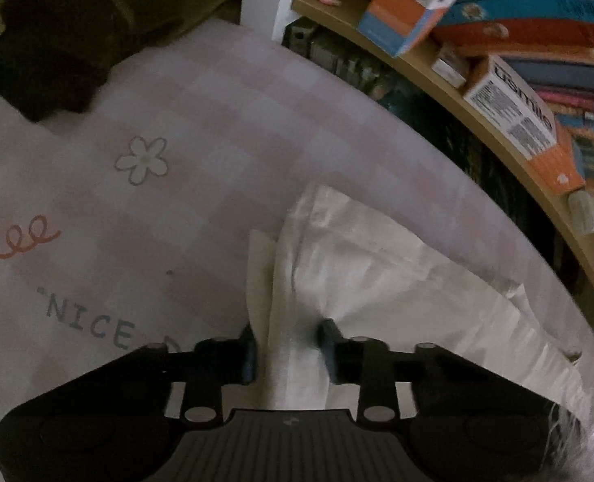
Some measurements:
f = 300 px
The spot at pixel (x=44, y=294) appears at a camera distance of 136 millimeters.
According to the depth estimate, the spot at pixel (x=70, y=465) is 31 millimeters from the camera.
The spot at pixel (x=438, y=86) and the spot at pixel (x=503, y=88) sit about 56 millimeters from each other.
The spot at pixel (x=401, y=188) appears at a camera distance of 210 millimeters.
